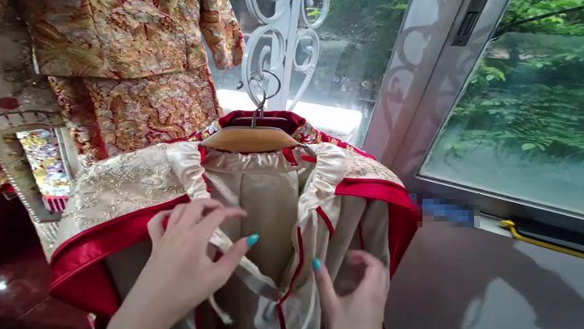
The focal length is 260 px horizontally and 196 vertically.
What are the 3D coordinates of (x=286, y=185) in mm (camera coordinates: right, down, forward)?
(-11, 36, 392)

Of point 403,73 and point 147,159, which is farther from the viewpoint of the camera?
point 403,73

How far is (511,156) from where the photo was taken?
0.640 metres

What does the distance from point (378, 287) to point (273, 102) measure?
343 millimetres

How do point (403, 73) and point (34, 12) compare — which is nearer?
point (34, 12)

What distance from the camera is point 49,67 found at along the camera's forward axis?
1.091ft

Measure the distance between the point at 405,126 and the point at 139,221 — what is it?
23.93 inches

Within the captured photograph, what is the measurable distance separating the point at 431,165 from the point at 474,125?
171.5 cm

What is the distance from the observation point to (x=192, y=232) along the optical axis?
0.253m

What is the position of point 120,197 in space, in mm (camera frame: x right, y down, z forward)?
(-205, 50, 304)

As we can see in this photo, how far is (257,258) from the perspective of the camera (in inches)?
18.95

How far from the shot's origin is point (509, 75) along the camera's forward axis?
2011 millimetres

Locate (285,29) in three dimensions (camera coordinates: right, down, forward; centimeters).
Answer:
(-0.8, -24.1, 30.8)

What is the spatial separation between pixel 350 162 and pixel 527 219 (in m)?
0.658

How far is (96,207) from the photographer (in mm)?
288

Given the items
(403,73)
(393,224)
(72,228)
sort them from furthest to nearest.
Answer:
(403,73) > (393,224) > (72,228)

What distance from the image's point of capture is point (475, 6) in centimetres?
43.1

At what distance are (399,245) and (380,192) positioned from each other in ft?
0.609

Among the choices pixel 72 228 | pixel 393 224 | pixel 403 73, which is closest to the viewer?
pixel 72 228

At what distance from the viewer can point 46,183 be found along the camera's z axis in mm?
567

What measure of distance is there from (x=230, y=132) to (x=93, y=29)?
1.061ft

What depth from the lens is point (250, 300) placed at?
0.532m

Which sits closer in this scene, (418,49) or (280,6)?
(280,6)
